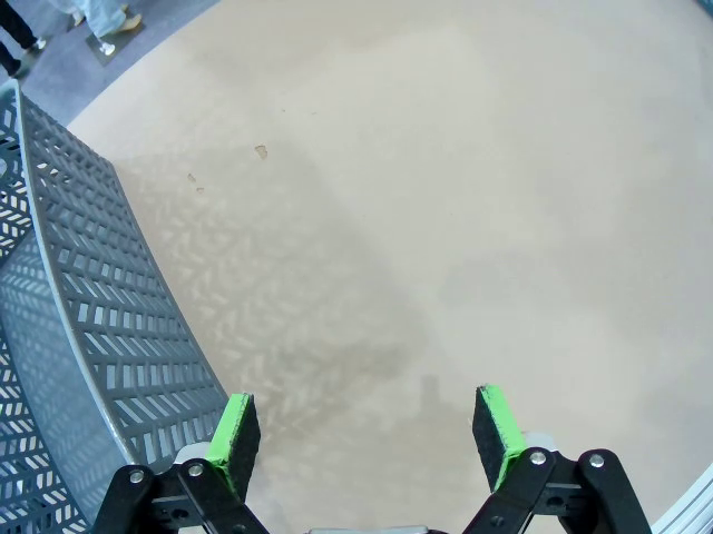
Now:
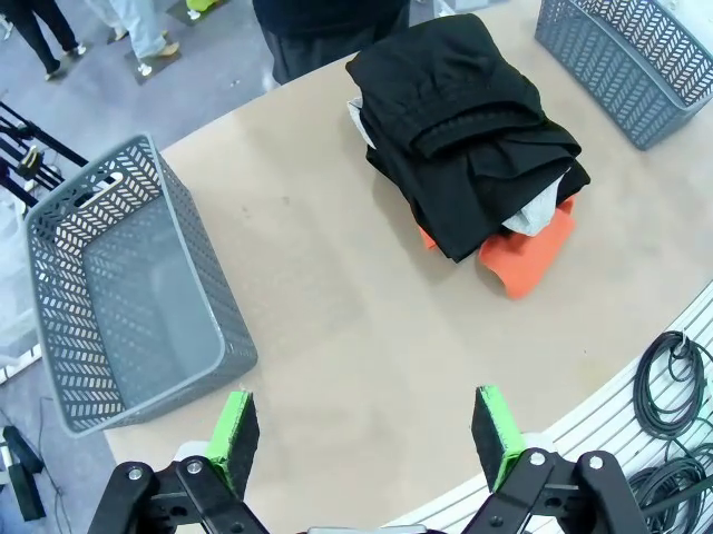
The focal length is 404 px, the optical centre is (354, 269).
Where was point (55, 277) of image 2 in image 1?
out of view
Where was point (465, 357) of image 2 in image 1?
[607, 393]
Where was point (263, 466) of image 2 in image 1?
out of view
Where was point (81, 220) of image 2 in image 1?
out of view
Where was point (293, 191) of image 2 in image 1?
[273, 133]
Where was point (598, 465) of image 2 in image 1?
on the gripper
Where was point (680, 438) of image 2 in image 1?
out of view
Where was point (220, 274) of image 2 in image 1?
[162, 297]
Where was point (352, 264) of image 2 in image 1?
[397, 250]
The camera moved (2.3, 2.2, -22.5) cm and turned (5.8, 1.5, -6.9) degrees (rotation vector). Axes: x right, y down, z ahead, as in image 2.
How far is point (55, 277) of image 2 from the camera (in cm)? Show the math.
Match in image 1: out of view, so can't triangulate
Depth ≈ 42.6 cm
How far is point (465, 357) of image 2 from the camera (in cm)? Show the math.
Match in image 1: (607, 393)
Lens distortion: too large to triangulate
Depth ≈ 43.8 cm
